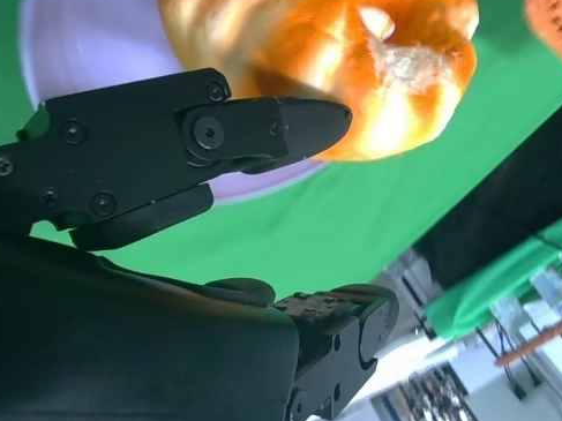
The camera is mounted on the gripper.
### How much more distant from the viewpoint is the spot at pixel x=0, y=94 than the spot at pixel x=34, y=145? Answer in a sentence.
My estimate is 9.6 centimetres.

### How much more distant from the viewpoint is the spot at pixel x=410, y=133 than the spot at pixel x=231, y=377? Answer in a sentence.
My estimate is 4.9 centimetres.

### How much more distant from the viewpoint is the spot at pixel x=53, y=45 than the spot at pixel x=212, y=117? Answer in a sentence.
My estimate is 5.4 centimetres.

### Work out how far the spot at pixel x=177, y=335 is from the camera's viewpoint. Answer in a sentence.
It's about 8.0 centimetres away.

